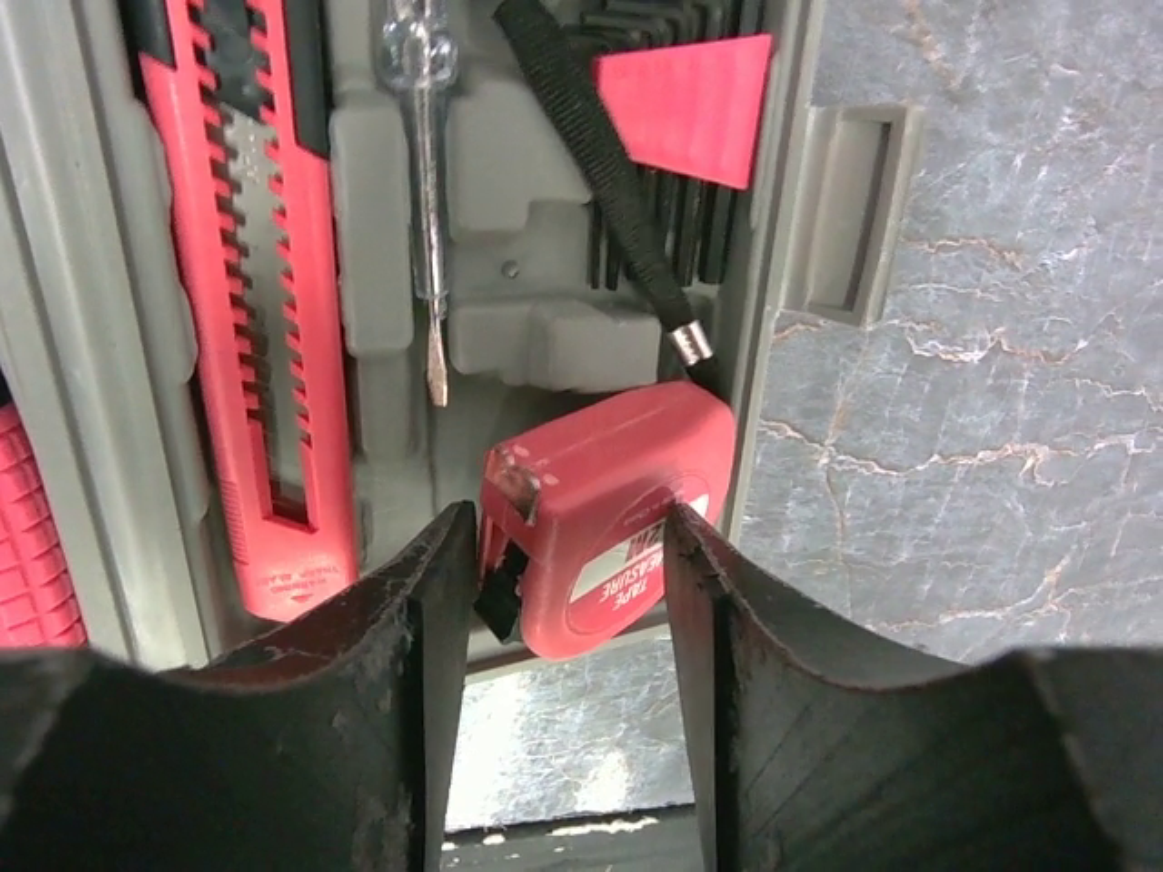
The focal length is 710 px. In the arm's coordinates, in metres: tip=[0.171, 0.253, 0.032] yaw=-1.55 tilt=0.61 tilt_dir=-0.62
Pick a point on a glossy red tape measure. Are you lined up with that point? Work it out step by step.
Glossy red tape measure: at (609, 502)
Where the gripper would land, going straight down: (568, 522)
Offset right in the picture ≈ 0.002 m
Offset up in the picture ≈ 0.013 m
Picture right, in the arm's axes = (cos(yaw), sin(yaw)) = (cos(-1.55), sin(-1.55)) = (0.021, -1.000)
Picture up, in the arm's axes = (-sin(yaw), cos(yaw)) = (1.000, 0.021)
Move = offset right × picture right + offset up × picture up = 0.002 × (0.021, -1.000) + 0.013 × (1.000, 0.021) = (0.013, -0.002) m
Goal = tip + move = (0.171, 0.253) + (0.013, -0.002) = (0.184, 0.251) m
Distance to move = √(0.013² + (-0.002)²) = 0.013 m
Lined up (within 0.02 m)? 0.013 < 0.02, so yes
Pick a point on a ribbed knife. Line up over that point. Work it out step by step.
Ribbed knife: at (237, 273)
Where the gripper would land, going straight down: (568, 522)
Offset right in the picture ≈ -0.054 m
Offset up in the picture ≈ 0.055 m
Picture right, in the arm's axes = (cos(yaw), sin(yaw)) = (cos(-1.55), sin(-1.55)) = (0.021, -1.000)
Picture up, in the arm's axes = (-sin(yaw), cos(yaw)) = (1.000, 0.021)
Move = offset right × picture right + offset up × picture up = -0.054 × (0.021, -1.000) + 0.055 × (1.000, 0.021) = (0.054, 0.055) m
Goal = tip + move = (0.171, 0.253) + (0.054, 0.055) = (0.225, 0.308) m
Distance to move = √(0.054² + 0.055²) = 0.077 m
Lined up before moving (within 0.02 m)? 0.077 ≥ 0.02, so no
